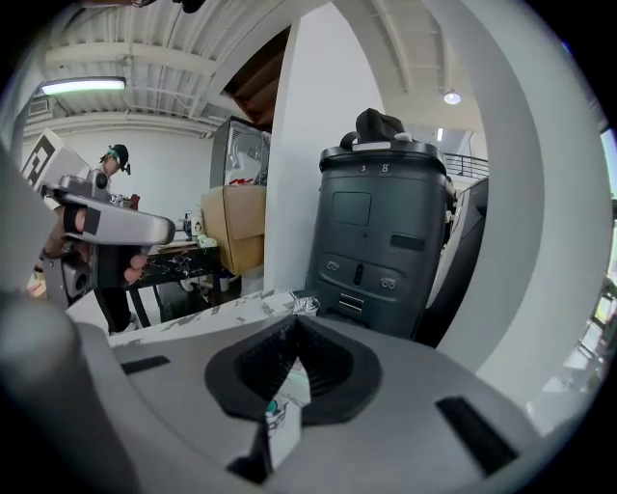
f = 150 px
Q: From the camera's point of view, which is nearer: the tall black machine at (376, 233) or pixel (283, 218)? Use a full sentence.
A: Between the tall black machine at (376, 233) and pixel (283, 218), the one closer to the camera is the tall black machine at (376, 233).
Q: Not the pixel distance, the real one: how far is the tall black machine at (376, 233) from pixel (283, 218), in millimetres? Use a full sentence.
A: The actual distance between the tall black machine at (376, 233) and pixel (283, 218) is close to 440 millimetres.
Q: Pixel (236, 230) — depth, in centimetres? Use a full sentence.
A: From the viewpoint of this photo, pixel (236, 230) is 65.1 centimetres away.
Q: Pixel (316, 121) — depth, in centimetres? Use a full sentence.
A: The estimated depth of pixel (316, 121) from the camera is 72.2 centimetres.
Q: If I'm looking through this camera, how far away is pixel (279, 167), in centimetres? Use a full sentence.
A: In this image, the depth of pixel (279, 167) is roughly 63.3 centimetres.
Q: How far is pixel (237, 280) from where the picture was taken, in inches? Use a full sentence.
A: From the lens, pixel (237, 280) is about 54.3 inches away.
